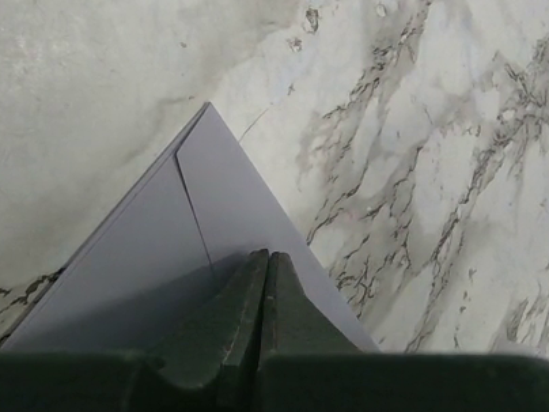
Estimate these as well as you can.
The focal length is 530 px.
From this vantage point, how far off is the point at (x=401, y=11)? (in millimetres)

around 205 mm

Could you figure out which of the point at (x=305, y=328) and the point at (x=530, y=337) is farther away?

the point at (x=530, y=337)

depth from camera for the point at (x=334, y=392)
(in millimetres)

around 32 mm

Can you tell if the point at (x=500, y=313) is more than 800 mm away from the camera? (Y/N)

N

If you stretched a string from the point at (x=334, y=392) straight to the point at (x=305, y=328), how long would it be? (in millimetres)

around 60 mm

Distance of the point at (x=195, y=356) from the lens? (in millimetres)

around 79 mm

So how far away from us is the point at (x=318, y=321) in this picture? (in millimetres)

around 94 mm

